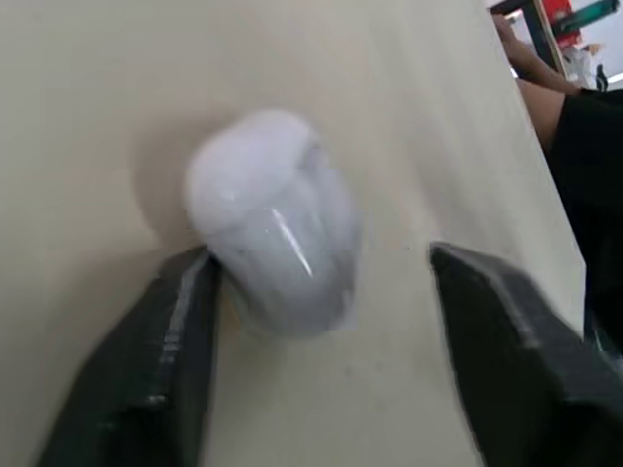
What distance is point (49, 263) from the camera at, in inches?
Maybe 3.0 inches.
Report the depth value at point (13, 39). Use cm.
The camera is 8.4 centimetres from point (13, 39).
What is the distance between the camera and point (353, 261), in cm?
Roughly 9.9 centimetres.
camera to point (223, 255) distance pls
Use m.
It's 0.091 metres away.
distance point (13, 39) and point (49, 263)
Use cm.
Roughly 4.1 centimetres.
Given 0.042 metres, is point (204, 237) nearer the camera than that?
No
